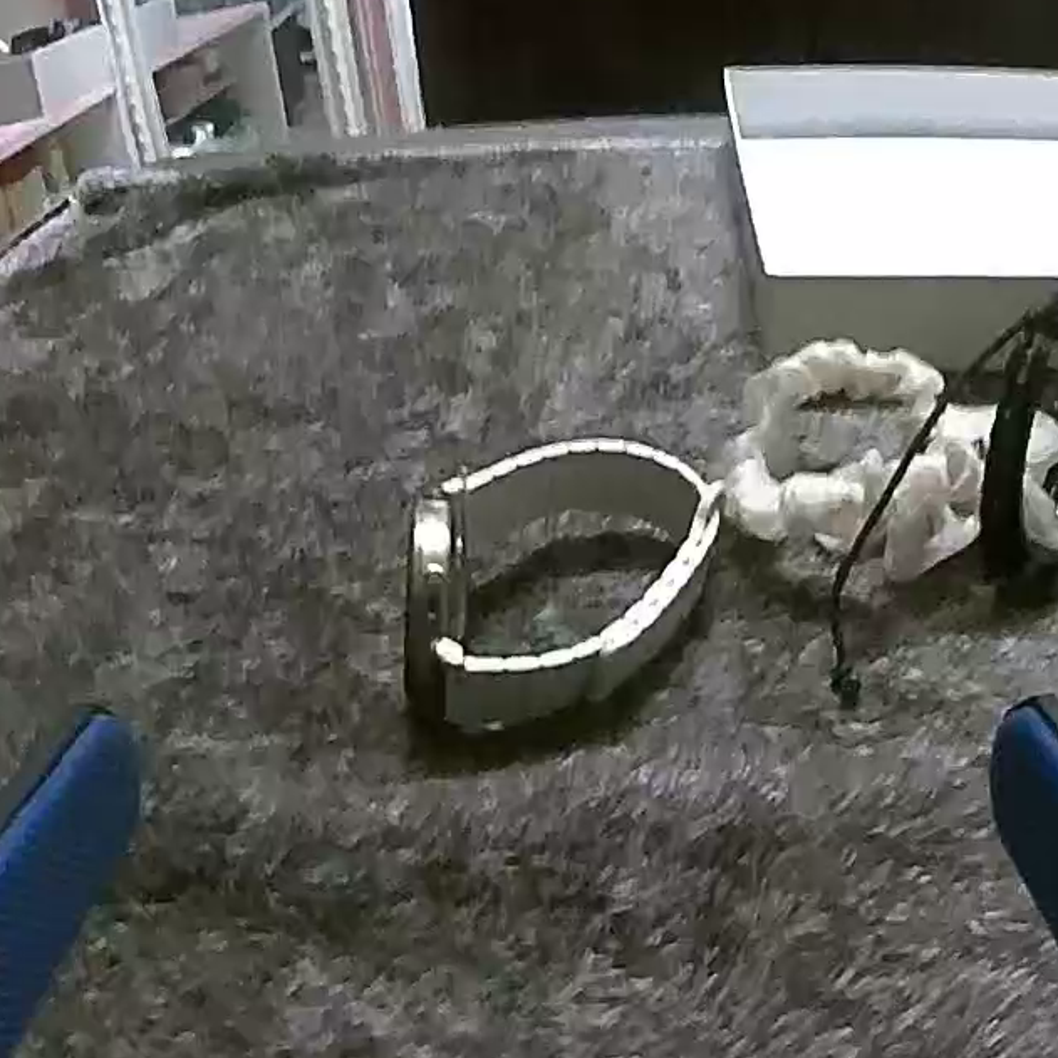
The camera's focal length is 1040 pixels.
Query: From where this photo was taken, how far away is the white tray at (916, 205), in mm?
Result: 408 millimetres.
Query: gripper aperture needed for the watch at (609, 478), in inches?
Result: 2.4 inches.
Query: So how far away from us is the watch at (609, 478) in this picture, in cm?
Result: 24.3 centimetres.
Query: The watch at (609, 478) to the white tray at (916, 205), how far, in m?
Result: 0.239 metres.
